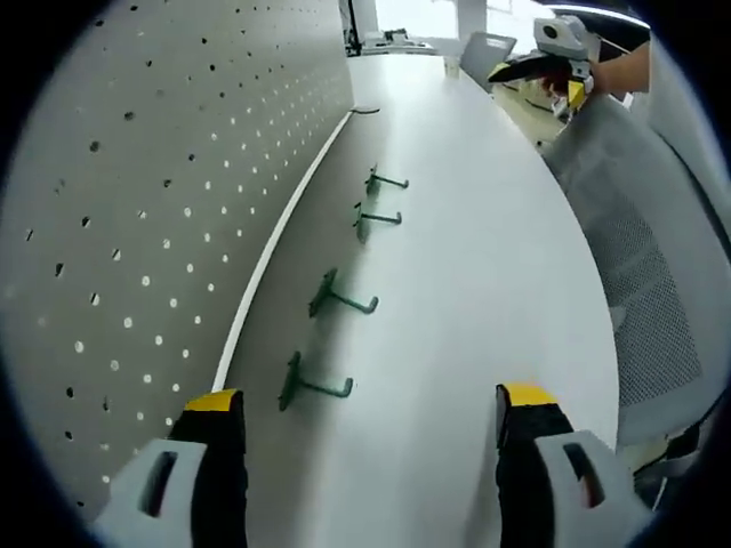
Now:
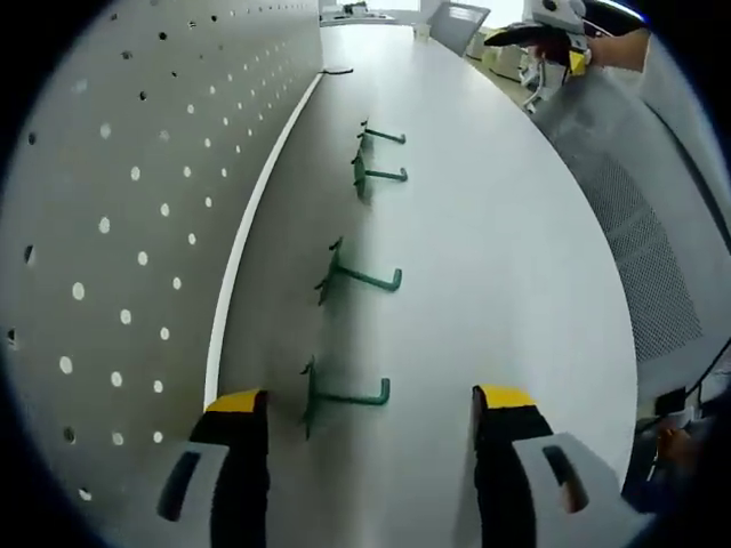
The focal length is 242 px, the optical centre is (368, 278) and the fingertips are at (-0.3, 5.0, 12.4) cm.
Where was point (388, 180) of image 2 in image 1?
[384, 223]
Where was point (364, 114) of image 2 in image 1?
[376, 160]
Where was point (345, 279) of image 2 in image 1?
[334, 300]
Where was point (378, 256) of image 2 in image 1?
[364, 285]
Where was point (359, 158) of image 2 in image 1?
[360, 203]
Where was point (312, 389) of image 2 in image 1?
[294, 376]
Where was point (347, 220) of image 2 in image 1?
[344, 255]
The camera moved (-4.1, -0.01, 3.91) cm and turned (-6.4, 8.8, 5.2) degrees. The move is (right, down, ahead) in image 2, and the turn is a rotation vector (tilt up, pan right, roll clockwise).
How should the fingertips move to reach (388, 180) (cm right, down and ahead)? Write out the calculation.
In image 1: (384, 223)
Lens distortion: small
Corrected for the turn = (384, 223) rotated by (6.4, -8.8, -5.2) degrees = (340, 194)
Shift in x = 340 - 388 = -48 px
Pixels from centre = 340 - 368 = -28 px
Depth = (focal length × move right - pixels from centre × move ahead) / shift = (242 × (-4.1) - (-28) × 3.91) / (-48) = (-992.2 - (-109.48)) / (-48) = -882.72 / (-48) = 18.4 cm
Right of the camera ≈ 1.7 cm
Down from the camera ≈ -7.9 cm
Offset = (right, down, depth) - fingertips = (1.7, -7.9, 18.4) - (-0.3, 5.0, 12.4) = (2.0, -12.9, 6.0) cm
Between the fingers? no
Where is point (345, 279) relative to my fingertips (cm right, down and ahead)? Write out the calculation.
In image 1: (334, 300)
Lens distortion: small
Corrected for the turn = (334, 300) rotated by (6.4, -8.8, -5.2) degrees = (296, 278)
Shift in x = 296 - 345 = -49 px
Pixels from centre = 296 - 368 = -72 px
Depth = (focal length × move right - pixels from centre × move ahead) / shift = (242 × (-4.1) - (-72) × 3.91) / (-49) = (-992.2 - (-281.52)) / (-49) = -710.68 / (-49) = 14.5 cm
Right of the camera = (x - centre x) × depth / focal length = (345 - 368) × 14.5 / 242 = -1.4 cm
Down from the camera = (y - centre y) × depth / focal length = (279 - 278) × 14.5 / 242 = 0.1 cm
Offset = (right, down, depth) - fingertips = (-1.4, 0.1, 14.5) - (-0.3, 5.0, 12.4) = (-1.1, -4.9, 2.1) cm
Between the fingers? no
